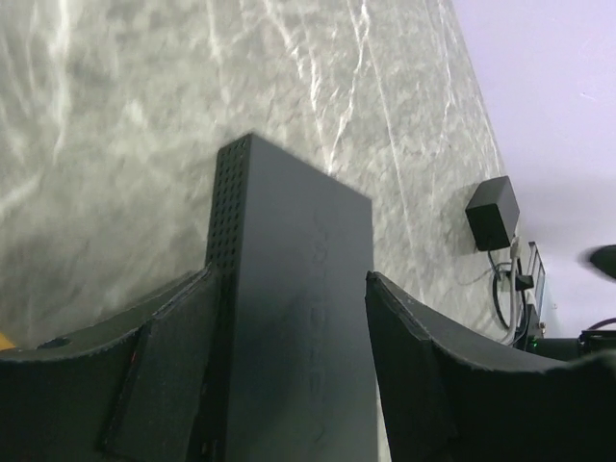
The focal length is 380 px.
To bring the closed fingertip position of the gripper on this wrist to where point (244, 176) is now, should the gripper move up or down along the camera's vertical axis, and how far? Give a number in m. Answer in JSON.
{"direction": "up", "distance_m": 0.042}

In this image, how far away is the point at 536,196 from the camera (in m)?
0.685

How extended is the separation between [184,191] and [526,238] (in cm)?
70.3

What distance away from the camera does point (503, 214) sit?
0.435m

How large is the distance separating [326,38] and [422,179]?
0.160m

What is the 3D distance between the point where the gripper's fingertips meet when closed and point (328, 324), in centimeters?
4.3

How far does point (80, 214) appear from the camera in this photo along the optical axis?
0.132 meters

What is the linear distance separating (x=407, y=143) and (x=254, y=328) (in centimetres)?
27.0

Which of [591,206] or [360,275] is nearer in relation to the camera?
[360,275]

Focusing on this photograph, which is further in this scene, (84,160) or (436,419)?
(84,160)

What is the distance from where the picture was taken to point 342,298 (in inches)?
7.52

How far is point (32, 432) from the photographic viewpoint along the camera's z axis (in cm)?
5.4

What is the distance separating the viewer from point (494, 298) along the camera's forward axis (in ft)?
1.533

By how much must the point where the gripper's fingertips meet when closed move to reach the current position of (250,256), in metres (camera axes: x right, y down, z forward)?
(-0.017, -0.008, 0.003)

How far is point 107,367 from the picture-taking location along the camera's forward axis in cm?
6.8

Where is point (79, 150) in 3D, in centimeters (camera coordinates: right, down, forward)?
(-8.2, -3.0, 13.5)

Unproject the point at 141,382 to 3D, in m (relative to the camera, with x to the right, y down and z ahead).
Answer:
(-0.036, 0.032, 0.081)

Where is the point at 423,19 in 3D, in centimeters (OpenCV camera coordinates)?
(14.9, -27.2, 47.6)

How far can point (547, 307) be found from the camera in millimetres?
707

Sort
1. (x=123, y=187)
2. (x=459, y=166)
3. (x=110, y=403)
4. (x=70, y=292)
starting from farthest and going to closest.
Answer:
(x=459, y=166) → (x=123, y=187) → (x=70, y=292) → (x=110, y=403)

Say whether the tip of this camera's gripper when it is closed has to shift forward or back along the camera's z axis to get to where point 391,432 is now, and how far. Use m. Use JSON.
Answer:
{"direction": "back", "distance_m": 0.043}

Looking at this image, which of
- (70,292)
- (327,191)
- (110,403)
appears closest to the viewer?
(110,403)

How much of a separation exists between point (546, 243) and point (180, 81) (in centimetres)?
75.5

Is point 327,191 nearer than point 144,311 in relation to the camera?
No

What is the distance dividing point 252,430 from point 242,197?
0.294 feet

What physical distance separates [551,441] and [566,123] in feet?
2.372

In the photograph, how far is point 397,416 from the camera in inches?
3.95
